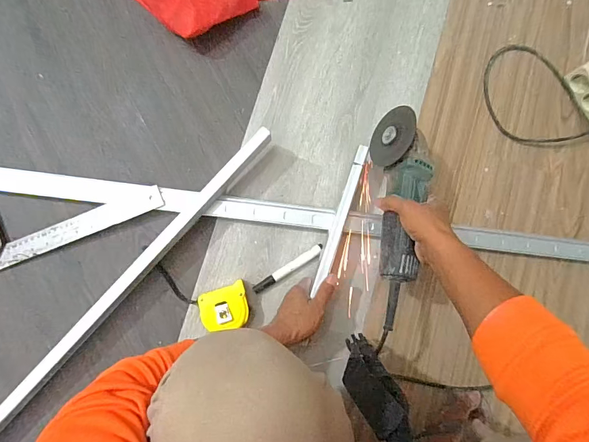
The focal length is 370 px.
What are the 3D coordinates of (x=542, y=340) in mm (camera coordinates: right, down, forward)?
(239, 116, 356)

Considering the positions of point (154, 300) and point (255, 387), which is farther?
point (154, 300)

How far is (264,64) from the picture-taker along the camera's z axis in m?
0.69

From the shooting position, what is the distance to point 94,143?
0.64 metres

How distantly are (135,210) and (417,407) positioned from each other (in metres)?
0.59

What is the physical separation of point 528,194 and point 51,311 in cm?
87.5

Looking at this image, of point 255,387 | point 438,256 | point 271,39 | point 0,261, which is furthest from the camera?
point 271,39

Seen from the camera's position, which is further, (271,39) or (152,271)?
(271,39)

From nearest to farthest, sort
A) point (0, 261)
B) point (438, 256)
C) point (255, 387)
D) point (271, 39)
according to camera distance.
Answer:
point (255, 387), point (438, 256), point (0, 261), point (271, 39)

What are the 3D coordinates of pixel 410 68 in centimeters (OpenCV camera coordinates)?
(22.4, -29.3, 70.9)

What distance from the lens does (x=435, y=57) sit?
0.72 m

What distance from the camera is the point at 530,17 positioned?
0.74 meters

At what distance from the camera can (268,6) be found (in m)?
0.69

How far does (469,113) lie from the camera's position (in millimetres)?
716

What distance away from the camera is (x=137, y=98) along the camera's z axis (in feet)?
2.13

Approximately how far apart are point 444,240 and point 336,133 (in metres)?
0.30

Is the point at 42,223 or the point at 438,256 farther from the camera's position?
the point at 42,223

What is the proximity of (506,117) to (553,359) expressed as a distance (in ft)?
1.73

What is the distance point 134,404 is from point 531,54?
2.870 feet

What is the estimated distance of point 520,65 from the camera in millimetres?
728

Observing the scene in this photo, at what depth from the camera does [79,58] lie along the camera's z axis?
2.113 feet

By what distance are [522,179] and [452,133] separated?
16.0 centimetres

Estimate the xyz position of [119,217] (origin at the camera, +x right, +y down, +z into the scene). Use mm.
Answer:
(-292, -6, 616)
